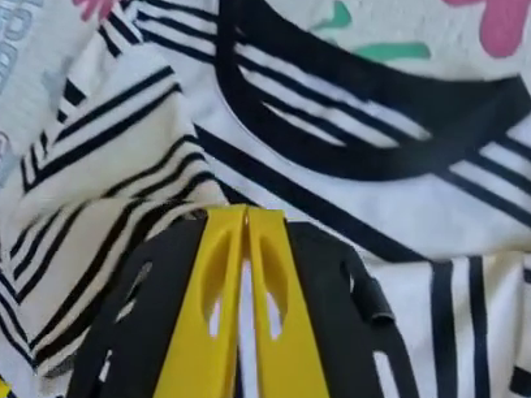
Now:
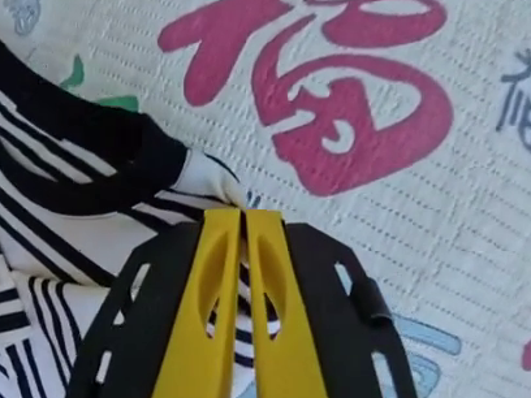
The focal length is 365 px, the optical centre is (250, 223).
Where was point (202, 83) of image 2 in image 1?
[499, 39]
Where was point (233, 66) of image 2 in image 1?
[524, 28]
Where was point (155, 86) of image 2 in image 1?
[446, 36]
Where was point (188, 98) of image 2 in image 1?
[487, 50]
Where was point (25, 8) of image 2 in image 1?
out of view
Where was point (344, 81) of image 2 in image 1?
out of view
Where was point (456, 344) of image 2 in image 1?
out of view
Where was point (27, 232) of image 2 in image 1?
[264, 192]
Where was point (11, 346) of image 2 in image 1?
hidden
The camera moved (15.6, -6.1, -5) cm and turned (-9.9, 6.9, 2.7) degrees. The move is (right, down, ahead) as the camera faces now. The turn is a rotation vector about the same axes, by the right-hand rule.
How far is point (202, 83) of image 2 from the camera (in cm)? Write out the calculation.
Same point in image 1: (499, 39)
Lens distortion: too large to triangulate
Depth ≈ 22.3 cm
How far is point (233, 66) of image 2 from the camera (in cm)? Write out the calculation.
Same point in image 1: (524, 28)
Lens distortion: too large to triangulate
Depth ≈ 21.8 cm
